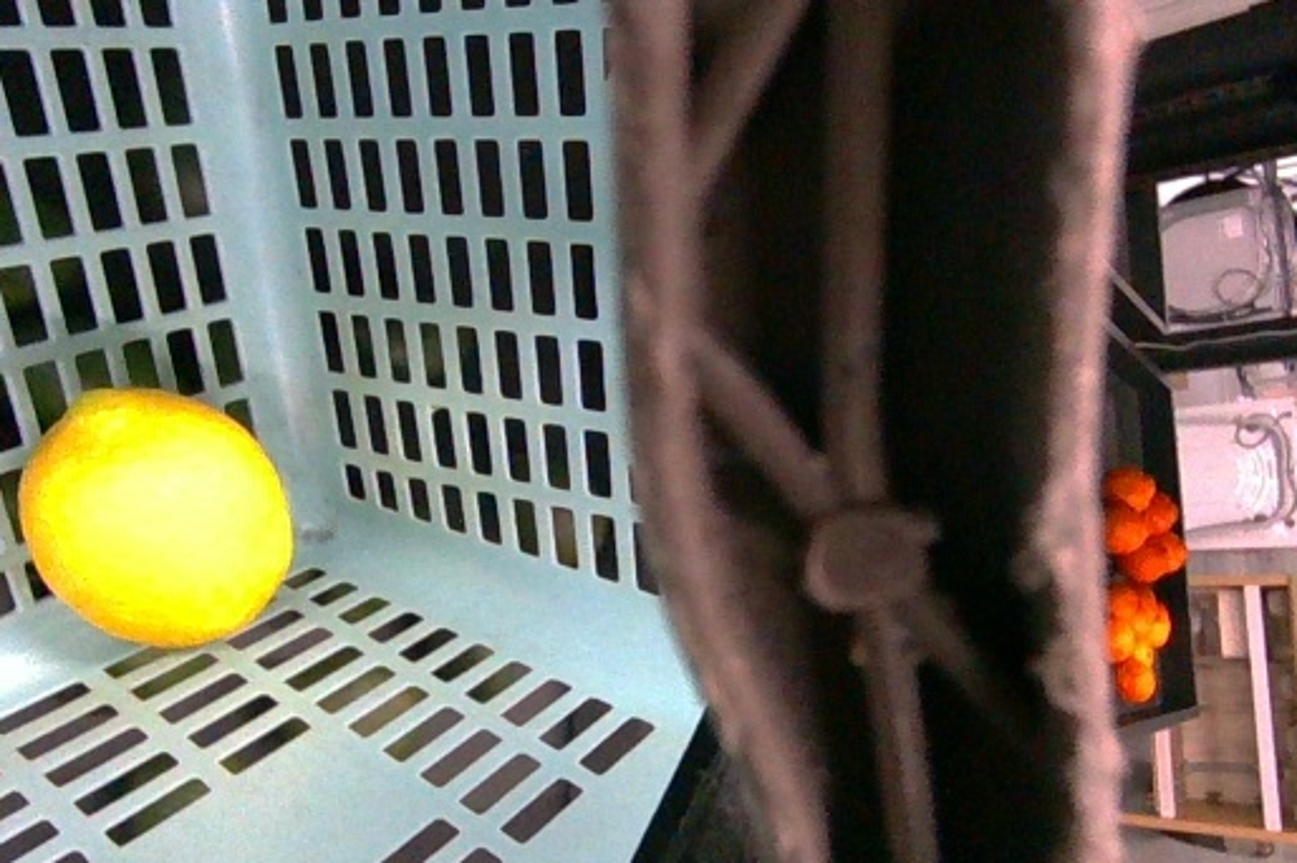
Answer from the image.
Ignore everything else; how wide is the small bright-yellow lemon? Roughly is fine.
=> 3 inches
